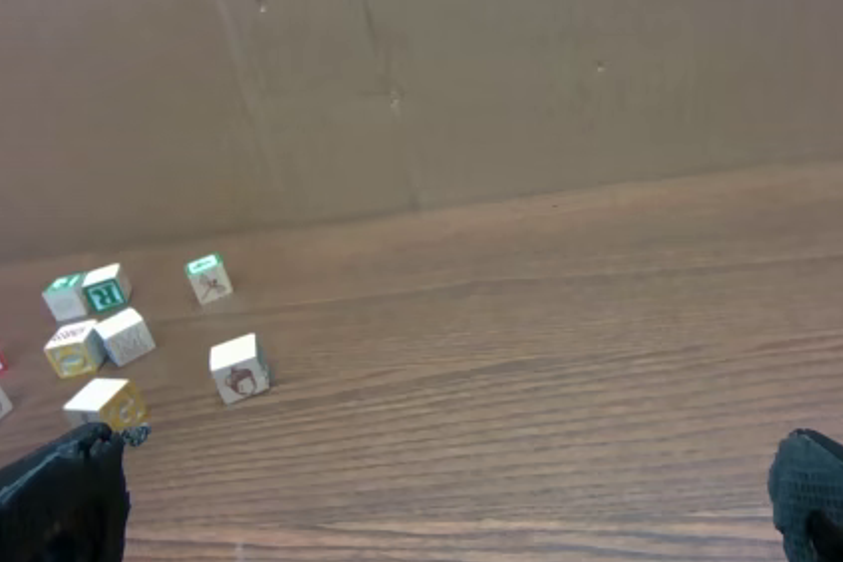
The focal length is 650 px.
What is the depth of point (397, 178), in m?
0.646
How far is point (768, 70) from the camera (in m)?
0.551
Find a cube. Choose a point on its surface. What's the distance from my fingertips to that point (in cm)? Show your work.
Where the fingertips would meet: pixel (463, 462), depth: about 9.5 cm
Cube: pixel (238, 359), depth: about 41.8 cm
Forward = object depth - fingertip depth = 41.8 - 9.5 = 32.3 cm
Right of the fingertips: about -14.6 cm
Down from the fingertips: about 5.3 cm
Distance = sqrt(forward^2 + right^2 + down^2) = sqrt(32.3^2 + (-14.6)^2 + 5.3^2) = 35.8 cm
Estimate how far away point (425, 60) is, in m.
0.588
